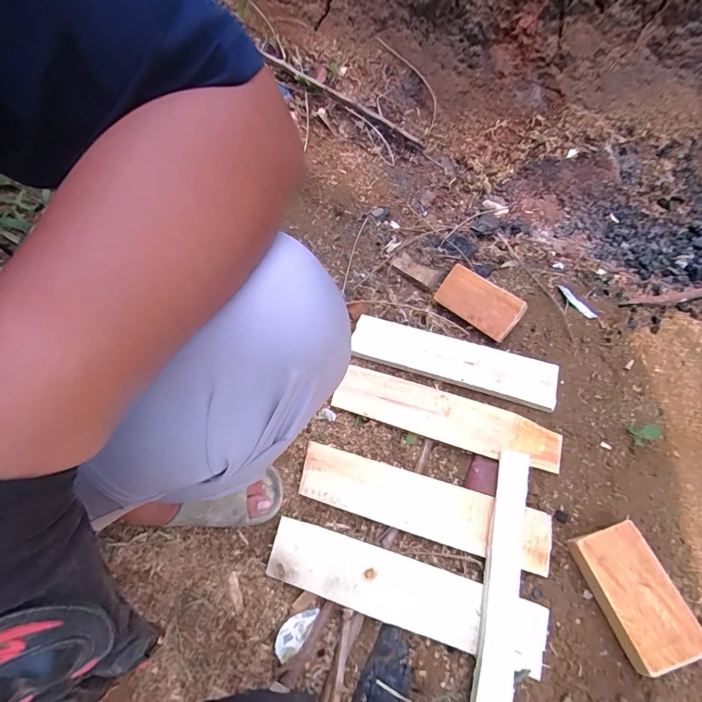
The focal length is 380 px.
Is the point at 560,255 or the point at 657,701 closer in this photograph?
the point at 657,701

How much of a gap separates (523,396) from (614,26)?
113.3cm

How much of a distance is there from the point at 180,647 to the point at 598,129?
4.867ft

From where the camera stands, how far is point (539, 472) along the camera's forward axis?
2.042ft

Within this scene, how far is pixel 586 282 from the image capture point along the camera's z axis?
0.839 m

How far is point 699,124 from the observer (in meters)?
1.056

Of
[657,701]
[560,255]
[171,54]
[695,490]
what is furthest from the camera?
[560,255]

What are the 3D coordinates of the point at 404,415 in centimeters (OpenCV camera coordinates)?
(9.7, 11.6, 68.0)

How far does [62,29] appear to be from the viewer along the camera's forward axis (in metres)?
0.171

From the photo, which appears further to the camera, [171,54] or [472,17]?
[472,17]

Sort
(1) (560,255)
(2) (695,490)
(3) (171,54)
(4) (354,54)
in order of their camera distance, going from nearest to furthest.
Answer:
(3) (171,54) < (2) (695,490) < (1) (560,255) < (4) (354,54)

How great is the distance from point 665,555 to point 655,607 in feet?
0.335

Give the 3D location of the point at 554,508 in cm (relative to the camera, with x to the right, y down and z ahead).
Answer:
(32.2, 24.9, 59.8)

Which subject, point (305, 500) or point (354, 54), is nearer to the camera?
point (305, 500)

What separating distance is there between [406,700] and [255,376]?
0.559 m

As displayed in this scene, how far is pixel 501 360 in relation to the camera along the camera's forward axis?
2.331 feet

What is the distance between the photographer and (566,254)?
89.4 cm

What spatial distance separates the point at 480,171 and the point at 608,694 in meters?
1.084

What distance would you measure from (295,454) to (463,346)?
0.380 meters

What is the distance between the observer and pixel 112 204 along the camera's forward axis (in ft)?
0.595

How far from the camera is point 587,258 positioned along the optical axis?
890 mm

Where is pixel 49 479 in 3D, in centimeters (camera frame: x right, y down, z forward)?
(-10.4, 4.4, 13.0)

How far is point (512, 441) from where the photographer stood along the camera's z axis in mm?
638
